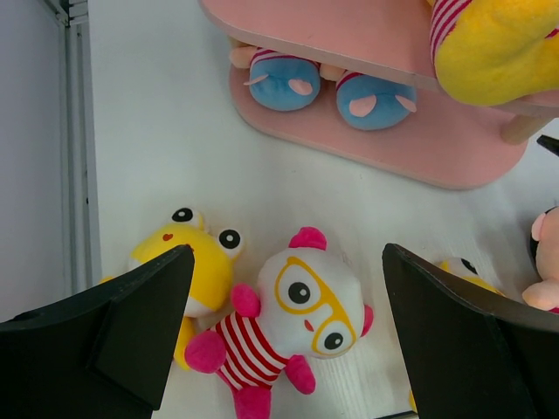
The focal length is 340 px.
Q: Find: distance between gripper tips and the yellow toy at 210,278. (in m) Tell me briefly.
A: Close to 0.220 m.
